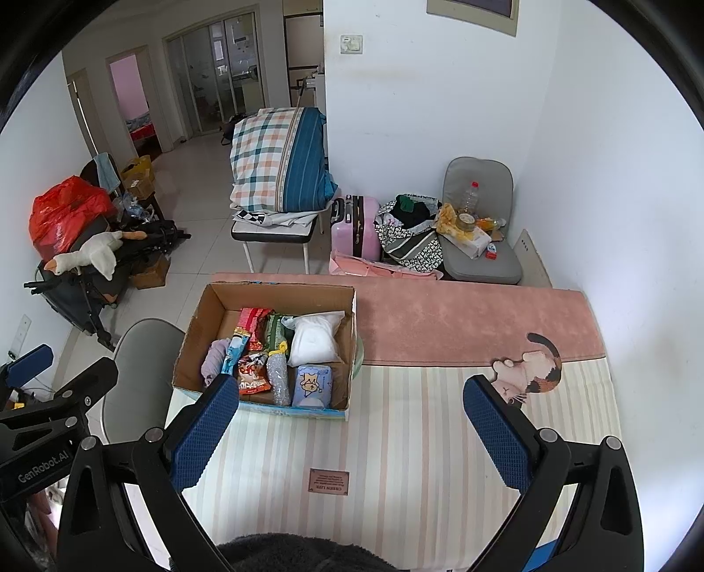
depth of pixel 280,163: 112.7cm
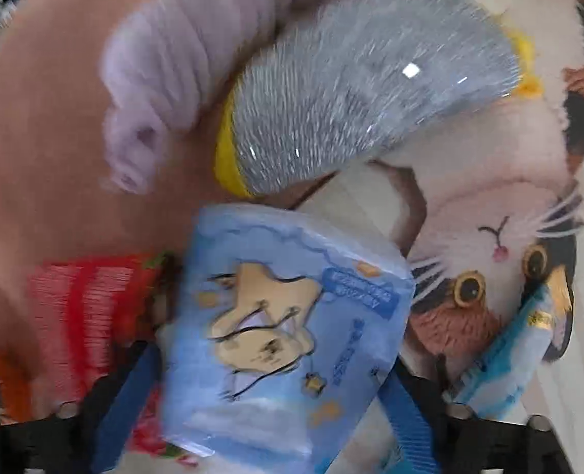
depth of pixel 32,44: 11.4cm
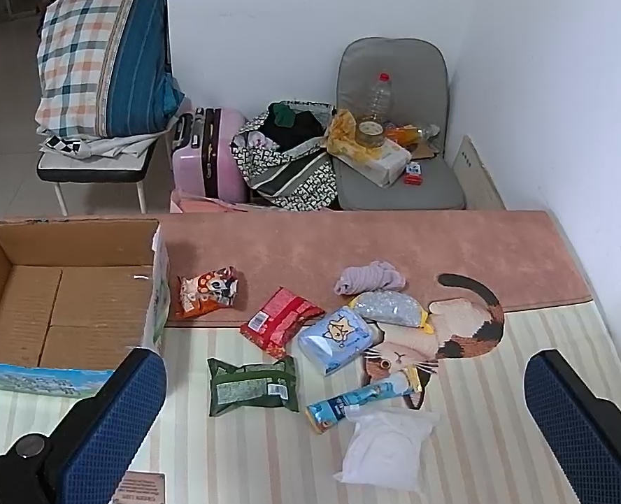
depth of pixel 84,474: 7.0cm
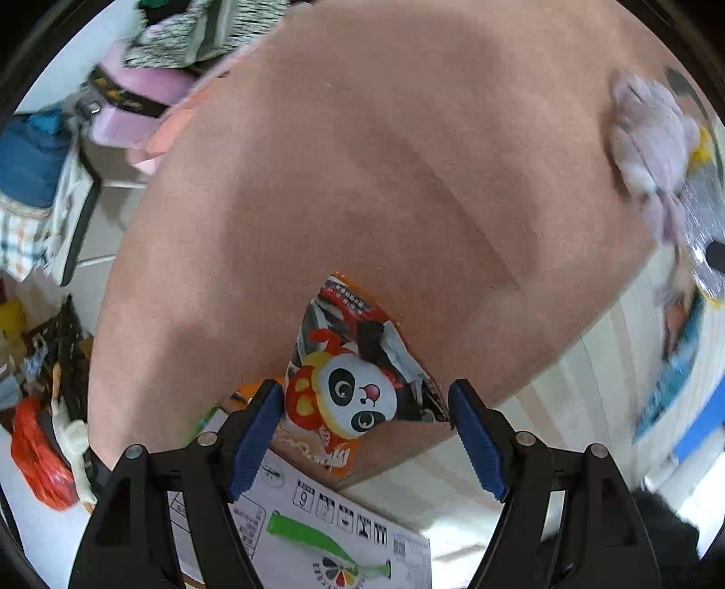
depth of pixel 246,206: 11.4cm
